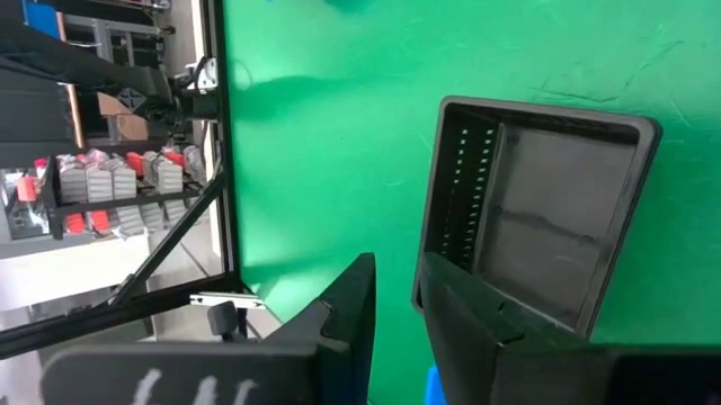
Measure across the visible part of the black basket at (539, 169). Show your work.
Actual span ≈ 11.2 cm
Opposite edges: (434, 162), (625, 230)
Span in pixels = √((625 - 434)² + (230 - 162)²) = 203 px
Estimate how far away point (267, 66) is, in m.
0.545
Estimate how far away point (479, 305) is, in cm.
7.1
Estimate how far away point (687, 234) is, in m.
0.197
